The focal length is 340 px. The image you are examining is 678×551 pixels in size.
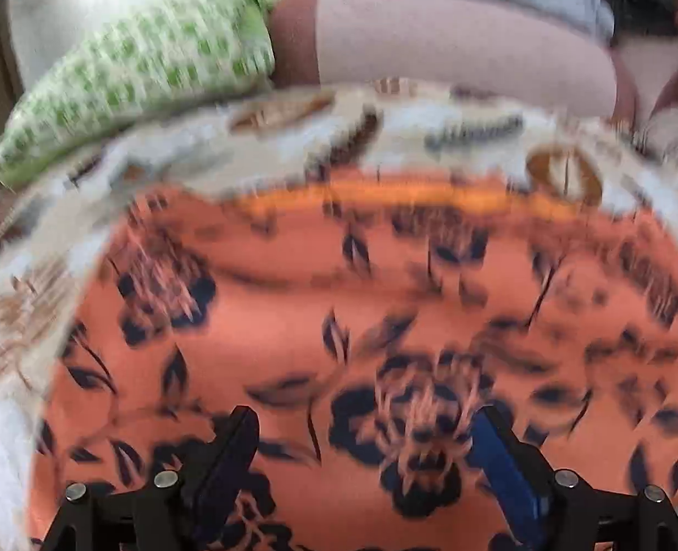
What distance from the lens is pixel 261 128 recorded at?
1.270 feet

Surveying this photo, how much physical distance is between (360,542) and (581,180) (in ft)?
1.41

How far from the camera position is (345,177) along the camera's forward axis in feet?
0.88

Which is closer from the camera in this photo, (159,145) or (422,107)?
(159,145)

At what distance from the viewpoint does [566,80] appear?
0.48 meters

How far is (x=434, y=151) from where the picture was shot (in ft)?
1.11

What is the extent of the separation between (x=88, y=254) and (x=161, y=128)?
9.80 inches

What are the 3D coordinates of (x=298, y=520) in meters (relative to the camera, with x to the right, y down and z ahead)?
(-0.018, 0.092, 0.103)

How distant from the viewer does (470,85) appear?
20.14 inches

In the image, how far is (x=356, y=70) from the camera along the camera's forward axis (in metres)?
0.51

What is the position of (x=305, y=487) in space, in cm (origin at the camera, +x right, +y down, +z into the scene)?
(-1.5, 8.1, 11.2)

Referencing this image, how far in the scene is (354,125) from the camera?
0.38 meters

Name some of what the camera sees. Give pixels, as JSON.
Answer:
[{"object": "pillow", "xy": [145, 64]}, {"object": "garment", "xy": [392, 339]}]

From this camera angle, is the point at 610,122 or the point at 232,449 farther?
the point at 610,122

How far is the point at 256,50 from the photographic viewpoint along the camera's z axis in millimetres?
414

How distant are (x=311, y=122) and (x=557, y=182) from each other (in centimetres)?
30.0

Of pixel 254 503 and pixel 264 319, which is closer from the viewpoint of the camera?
pixel 254 503

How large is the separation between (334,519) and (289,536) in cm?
2.0
